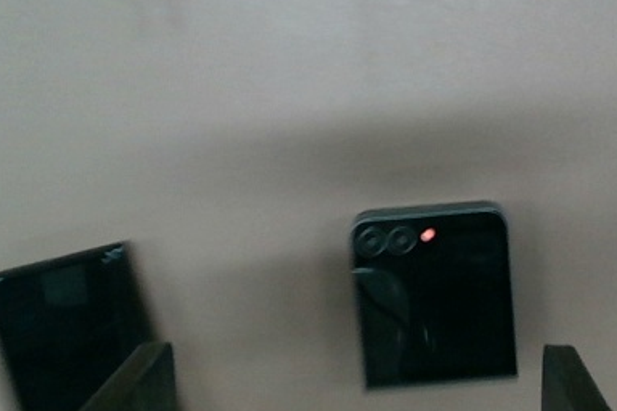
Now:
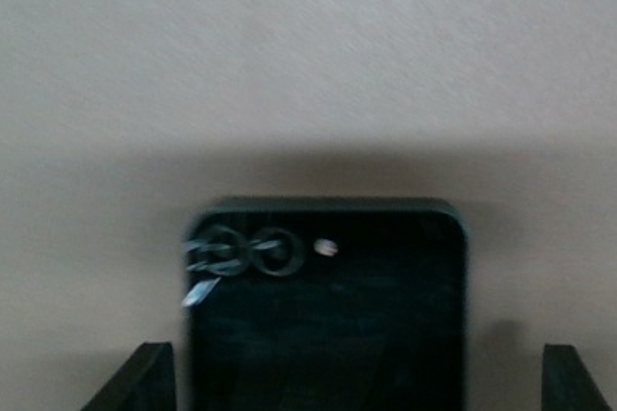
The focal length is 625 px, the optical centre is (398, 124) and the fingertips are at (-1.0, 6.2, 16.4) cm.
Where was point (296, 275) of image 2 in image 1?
[411, 251]
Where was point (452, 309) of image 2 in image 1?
[502, 265]
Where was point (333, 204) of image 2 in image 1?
[432, 210]
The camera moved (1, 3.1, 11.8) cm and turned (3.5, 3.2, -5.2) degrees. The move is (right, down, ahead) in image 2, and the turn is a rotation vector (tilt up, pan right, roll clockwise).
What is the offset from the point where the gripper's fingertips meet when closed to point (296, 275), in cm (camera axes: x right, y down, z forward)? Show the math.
In image 1: (411, 251)
Lens distortion: small
With the camera's turn undone = (411, 251) rotated by (-3.5, -3.2, 5.2) degrees = (363, 290)
Parallax in x = 363 − 296 = 67 px
Pixels from centre = 363 − 398 = -35 px
Depth = (focal length × move right − pixels from centre × move ahead) / parallax = (625 × 1 − (-35) × 11.8) / 67 = (625 − (-413)) / 67 = 1038 / 67 = 15.5 cm
Right of the camera = (x − centre x) × depth / focal length = (296 − 398) × 15.5 / 625 = -2.5 cm
Down from the camera = (y − centre y) × depth / focal length = (275 − 124) × 15.5 / 625 = 3.7 cm
From the fingertips = (right, down, depth) − fingertips = (-2.5, 3.7, 15.5) − (-1.0, 6.2, 16.4) = (-1.5, -2.5, -0.9) cm
Between the fingers? no
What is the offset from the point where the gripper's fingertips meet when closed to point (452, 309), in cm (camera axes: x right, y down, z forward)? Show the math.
In image 1: (502, 265)
Lens distortion: small
With the camera's turn undone = (502, 265) rotated by (-3.5, -3.2, 5.2) degrees = (453, 312)
Parallax in y = 312 − 309 = 3 px, too small to triangulate
Depth by eye ≈ 14.9 cm
Right of the camera = (x − centre x) × depth / focal length = (452 − 398) × 14.9 / 625 = 1.3 cm
Down from the camera = (y − centre y) × depth / focal length = (309 − 124) × 14.9 / 625 = 4.4 cm
From the fingertips = (right, down, depth) − fingertips = (1.3, 4.4, 14.9) − (-1.0, 6.2, 16.4) = (2.3, -1.8, -1.5) cm
Between the fingers? no
